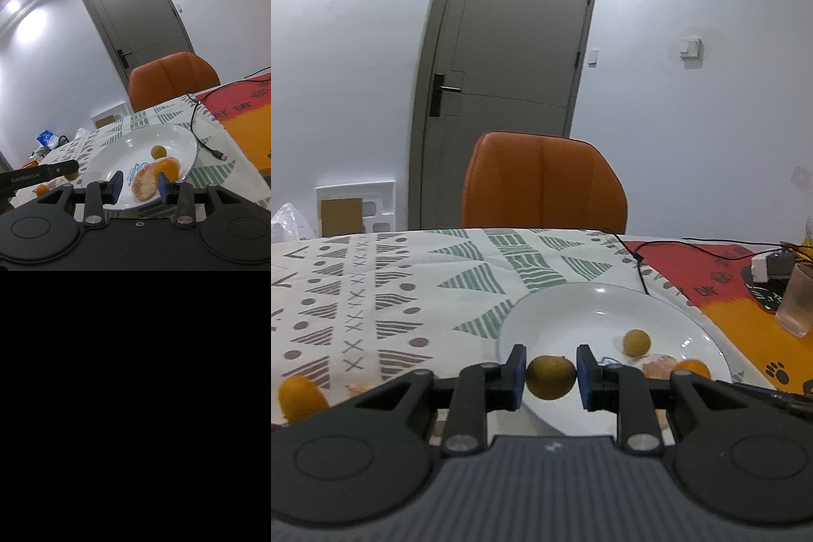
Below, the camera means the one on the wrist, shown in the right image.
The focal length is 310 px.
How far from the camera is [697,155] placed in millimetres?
912

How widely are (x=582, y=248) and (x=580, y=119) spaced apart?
53.09 inches

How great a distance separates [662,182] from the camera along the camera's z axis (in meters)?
1.085

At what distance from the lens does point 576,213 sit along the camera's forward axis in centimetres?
85.0

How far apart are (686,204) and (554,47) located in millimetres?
1169

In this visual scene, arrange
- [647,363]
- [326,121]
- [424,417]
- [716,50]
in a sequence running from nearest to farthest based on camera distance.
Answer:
1. [424,417]
2. [647,363]
3. [716,50]
4. [326,121]

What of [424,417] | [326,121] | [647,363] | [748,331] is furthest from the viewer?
[326,121]

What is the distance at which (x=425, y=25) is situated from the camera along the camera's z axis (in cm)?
110.0

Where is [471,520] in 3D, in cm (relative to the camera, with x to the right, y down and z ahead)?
(-1.2, 4.0, 3.7)

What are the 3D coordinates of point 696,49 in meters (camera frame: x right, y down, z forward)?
(0.529, -0.781, 0.778)

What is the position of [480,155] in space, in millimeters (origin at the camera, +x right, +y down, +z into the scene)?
(-143, -269, 675)

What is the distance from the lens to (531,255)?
0.444 metres

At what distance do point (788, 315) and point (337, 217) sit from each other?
1.791m

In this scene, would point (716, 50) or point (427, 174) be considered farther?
point (427, 174)

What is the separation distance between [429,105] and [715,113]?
1.293 metres

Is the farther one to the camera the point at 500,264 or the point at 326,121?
the point at 326,121

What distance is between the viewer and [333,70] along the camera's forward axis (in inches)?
40.52

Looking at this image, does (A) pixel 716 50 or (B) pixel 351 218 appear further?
(B) pixel 351 218

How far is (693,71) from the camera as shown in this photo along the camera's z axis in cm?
84.1

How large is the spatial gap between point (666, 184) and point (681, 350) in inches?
37.30

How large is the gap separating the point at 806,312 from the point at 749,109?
67.7 centimetres

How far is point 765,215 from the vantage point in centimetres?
70.1

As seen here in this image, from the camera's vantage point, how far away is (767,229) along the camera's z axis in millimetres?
700
